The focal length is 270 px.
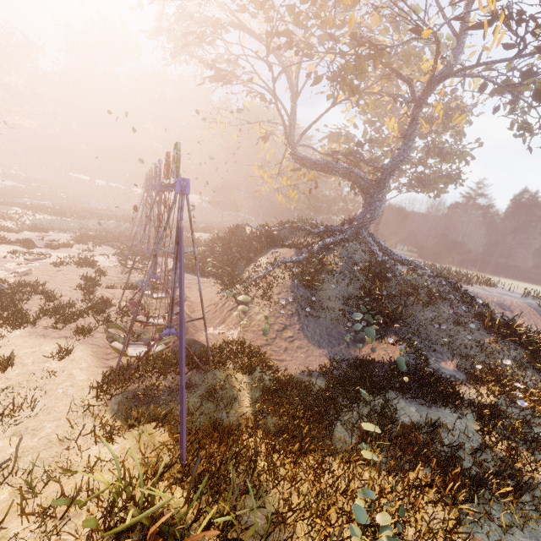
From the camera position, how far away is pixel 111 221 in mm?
35188

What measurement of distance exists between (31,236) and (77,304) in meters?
17.8

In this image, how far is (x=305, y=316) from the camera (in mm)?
14547

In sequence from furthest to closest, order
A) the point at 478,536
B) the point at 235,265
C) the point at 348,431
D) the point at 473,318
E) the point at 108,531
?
the point at 235,265 > the point at 473,318 > the point at 348,431 > the point at 478,536 > the point at 108,531

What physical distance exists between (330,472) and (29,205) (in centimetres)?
4466

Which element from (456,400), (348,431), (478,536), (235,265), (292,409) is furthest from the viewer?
(235,265)

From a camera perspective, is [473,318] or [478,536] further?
[473,318]

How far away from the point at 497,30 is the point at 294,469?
1880 centimetres

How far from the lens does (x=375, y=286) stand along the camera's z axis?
15516 millimetres

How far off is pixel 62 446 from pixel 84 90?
7904cm

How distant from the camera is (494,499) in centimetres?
611

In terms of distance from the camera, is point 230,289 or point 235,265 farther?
point 235,265

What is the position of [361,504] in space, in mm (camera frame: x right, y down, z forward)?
(1657, 4263, 4934)

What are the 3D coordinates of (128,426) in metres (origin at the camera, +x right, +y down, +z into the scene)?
(-3.71, 4.06, 7.05)

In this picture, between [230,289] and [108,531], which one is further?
[230,289]

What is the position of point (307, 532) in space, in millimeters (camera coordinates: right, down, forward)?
(652, 4636, 4793)

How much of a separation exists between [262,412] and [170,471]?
3.54 metres

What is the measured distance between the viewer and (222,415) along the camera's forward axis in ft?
26.7

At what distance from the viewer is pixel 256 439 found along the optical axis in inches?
271

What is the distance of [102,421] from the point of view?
6797 mm

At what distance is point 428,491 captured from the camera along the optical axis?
605 centimetres

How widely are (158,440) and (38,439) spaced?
2.51 meters

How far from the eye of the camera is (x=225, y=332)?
13.6m
